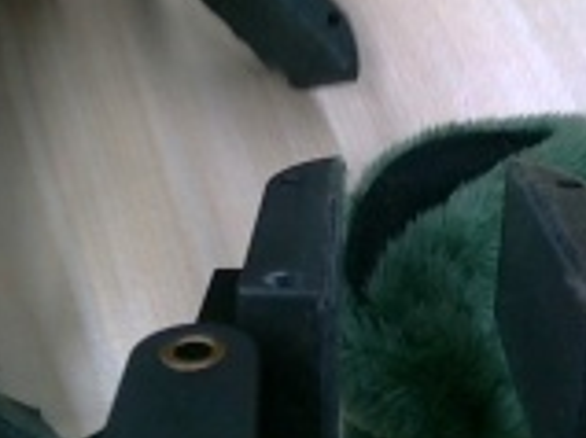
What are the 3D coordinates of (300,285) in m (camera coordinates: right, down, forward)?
(0.001, 0.006, 0.073)

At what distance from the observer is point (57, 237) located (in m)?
0.159

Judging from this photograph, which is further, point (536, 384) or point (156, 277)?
point (156, 277)

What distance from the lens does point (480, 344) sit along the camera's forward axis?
113 millimetres

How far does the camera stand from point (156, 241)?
15.6cm

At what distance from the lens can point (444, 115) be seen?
0.159 meters

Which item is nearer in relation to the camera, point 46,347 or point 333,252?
point 333,252

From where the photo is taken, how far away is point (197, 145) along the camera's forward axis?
163mm

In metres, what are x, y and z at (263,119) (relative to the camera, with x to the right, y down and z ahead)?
(-0.006, -0.020, 0.164)

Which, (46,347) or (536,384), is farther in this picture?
(46,347)

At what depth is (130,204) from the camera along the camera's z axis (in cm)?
16.0

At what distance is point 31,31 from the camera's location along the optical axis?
7.06 inches

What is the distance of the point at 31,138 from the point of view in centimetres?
16.8

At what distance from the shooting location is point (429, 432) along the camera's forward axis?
0.116 metres

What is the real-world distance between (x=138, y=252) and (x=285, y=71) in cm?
4.5

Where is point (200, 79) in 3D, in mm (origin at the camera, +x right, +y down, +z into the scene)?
(-19, -30, 169)

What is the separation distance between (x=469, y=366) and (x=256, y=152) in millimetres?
68

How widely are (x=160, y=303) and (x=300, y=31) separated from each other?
5.6 cm

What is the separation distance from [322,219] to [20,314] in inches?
3.51

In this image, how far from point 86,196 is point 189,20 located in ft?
0.149

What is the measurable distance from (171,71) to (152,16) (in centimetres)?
1.6
